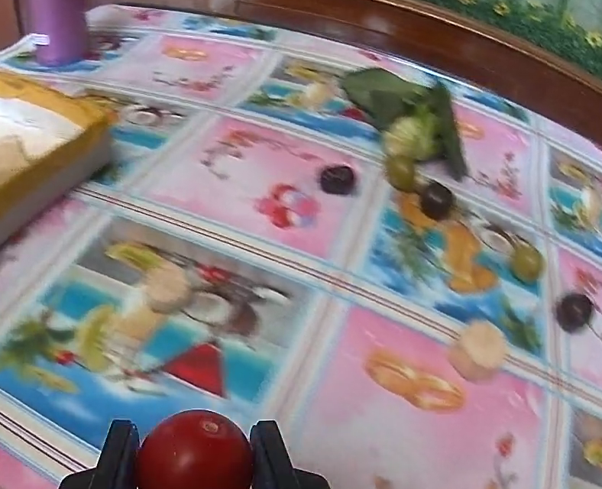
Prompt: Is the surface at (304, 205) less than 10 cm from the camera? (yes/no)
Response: no

